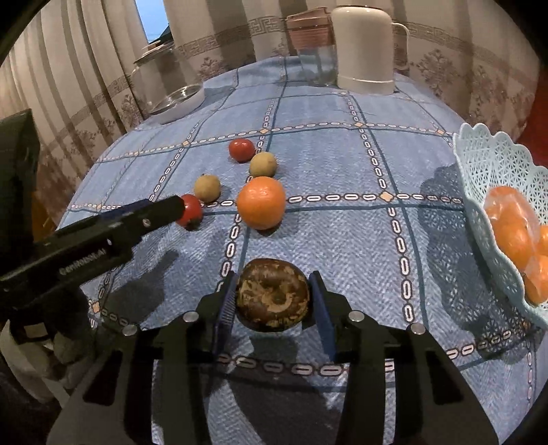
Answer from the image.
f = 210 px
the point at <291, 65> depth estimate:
42 centimeters
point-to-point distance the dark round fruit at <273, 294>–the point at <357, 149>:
18 centimeters
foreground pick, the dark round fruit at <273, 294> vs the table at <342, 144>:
the dark round fruit
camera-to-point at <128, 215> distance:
10 centimeters
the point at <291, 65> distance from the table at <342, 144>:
37 centimeters
